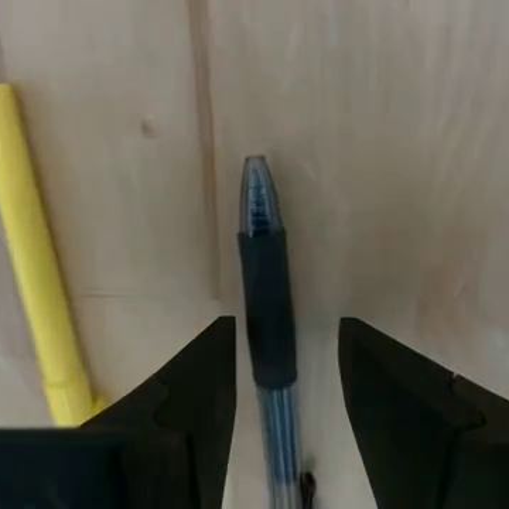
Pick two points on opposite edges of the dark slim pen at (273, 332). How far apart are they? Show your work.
Actual span: about 1.2 cm
Opposite edges: (247, 335), (295, 330)
Span in the image = sqrt((295 - 247)^2 + (335 - 330)^2) = 48 px
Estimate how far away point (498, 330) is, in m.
0.11
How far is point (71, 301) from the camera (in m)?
0.13
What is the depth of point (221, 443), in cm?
8.0
